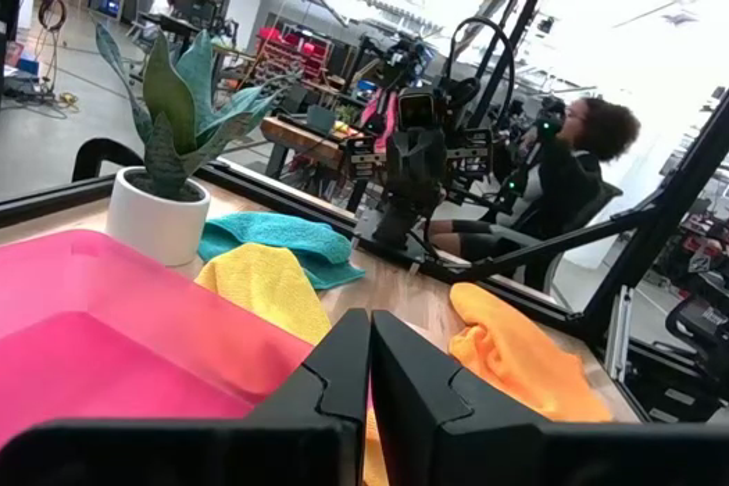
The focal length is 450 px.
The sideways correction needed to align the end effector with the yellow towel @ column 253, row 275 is 8.2 cm left.
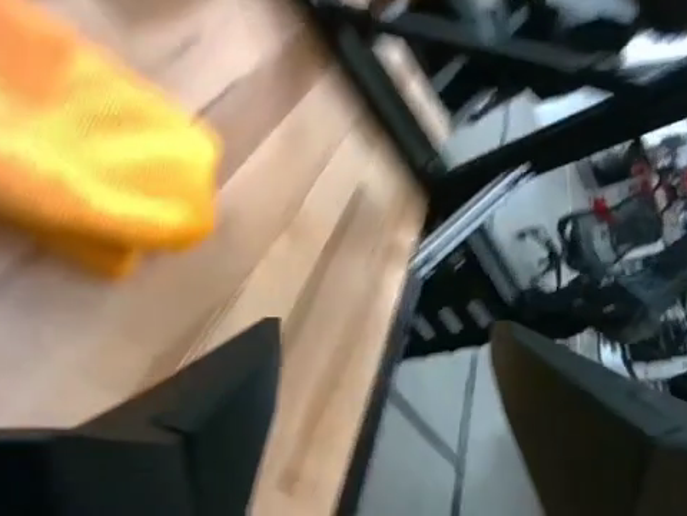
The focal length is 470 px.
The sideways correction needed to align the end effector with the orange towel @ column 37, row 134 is 15.4 cm left.
